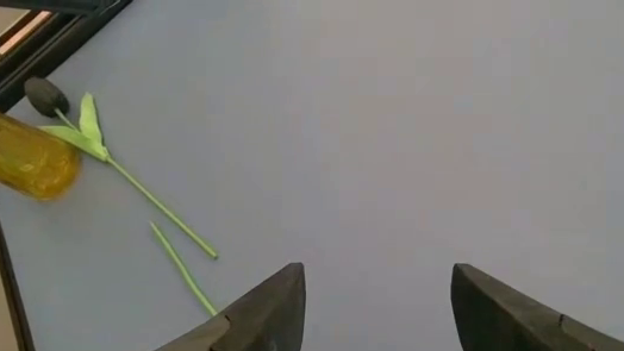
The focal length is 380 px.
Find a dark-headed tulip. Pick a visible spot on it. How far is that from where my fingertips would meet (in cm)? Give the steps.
Where the fingertips would meet: pixel (381, 281), depth ~ 10.9 cm
Dark-headed tulip: pixel (41, 96), depth ~ 41.8 cm
Ahead = object depth - fingertip depth = 41.8 - 10.9 = 30.9 cm
Right of the fingertips ~ -34.5 cm
Down from the fingertips ~ -15.0 cm
Total distance = sqrt(ahead**2 + right**2 + down**2) = sqrt(30.9**2 + (-34.5)**2 + (-15.0)**2) = 48.7 cm
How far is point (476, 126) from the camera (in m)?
0.283
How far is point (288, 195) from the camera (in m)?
0.312
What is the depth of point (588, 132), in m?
0.256
